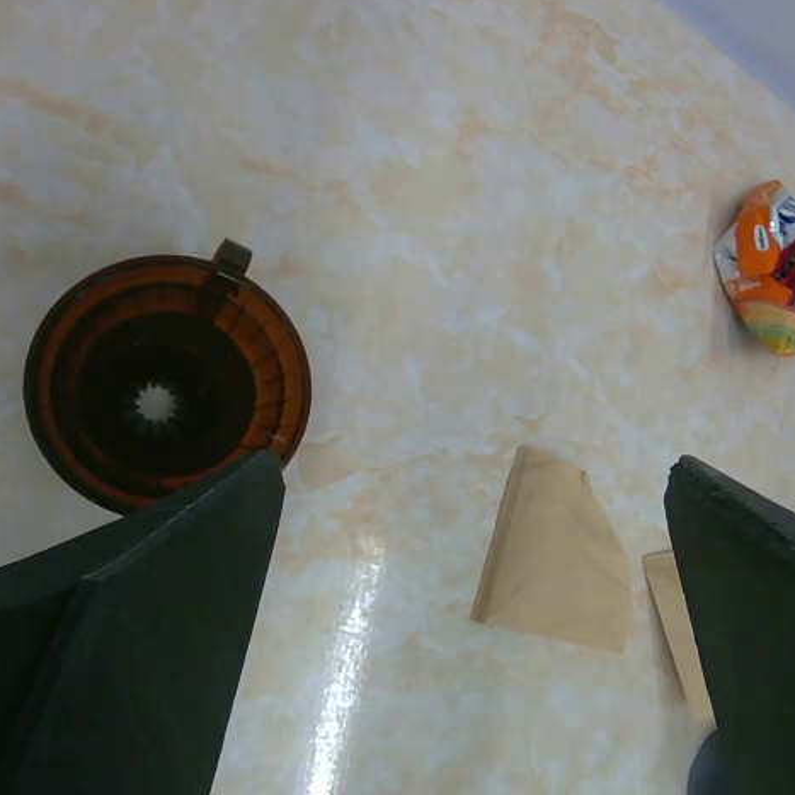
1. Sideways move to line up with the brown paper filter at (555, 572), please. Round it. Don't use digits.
right by six centimetres
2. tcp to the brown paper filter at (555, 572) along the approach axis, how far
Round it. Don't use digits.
ten centimetres
